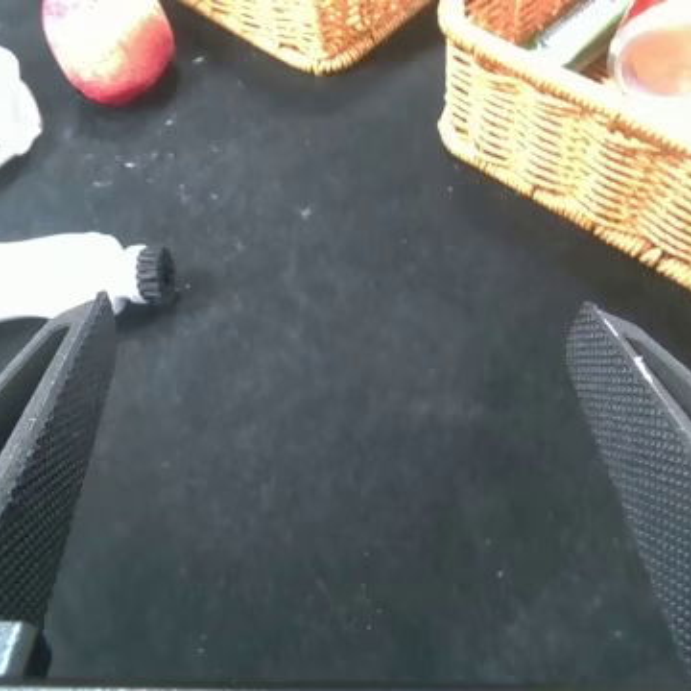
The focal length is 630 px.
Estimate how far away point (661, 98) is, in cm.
27.7
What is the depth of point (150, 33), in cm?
35.7
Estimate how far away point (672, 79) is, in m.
0.269
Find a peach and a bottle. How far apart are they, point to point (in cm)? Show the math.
Peach: at (108, 43), depth ≈ 34.5 cm
Bottle: at (2, 285), depth ≈ 29.5 cm
Offset across the image ≈ 14.4 cm
Depth offset = 34.5 − 29.5 = 5.0 cm
Total distance = √(offset across the image² + depth offset²) = √(14.4² + 5.0²) = 15.2 cm
